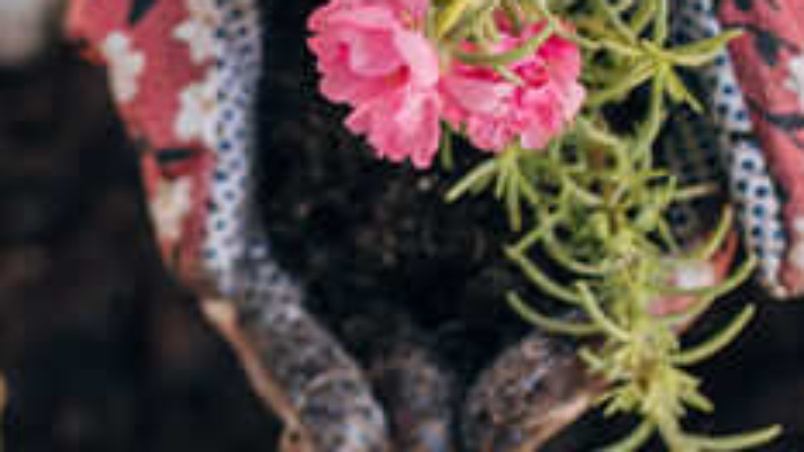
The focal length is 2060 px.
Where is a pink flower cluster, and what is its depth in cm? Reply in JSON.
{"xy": [433, 77], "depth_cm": 42.4}
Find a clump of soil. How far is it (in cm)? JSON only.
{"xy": [374, 215], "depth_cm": 54.9}
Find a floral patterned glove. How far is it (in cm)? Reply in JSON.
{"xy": [201, 32], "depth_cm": 57.2}
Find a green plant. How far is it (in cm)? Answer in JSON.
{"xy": [598, 163], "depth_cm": 51.9}
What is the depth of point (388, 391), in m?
0.566
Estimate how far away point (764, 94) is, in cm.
53.7
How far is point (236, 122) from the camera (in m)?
0.578
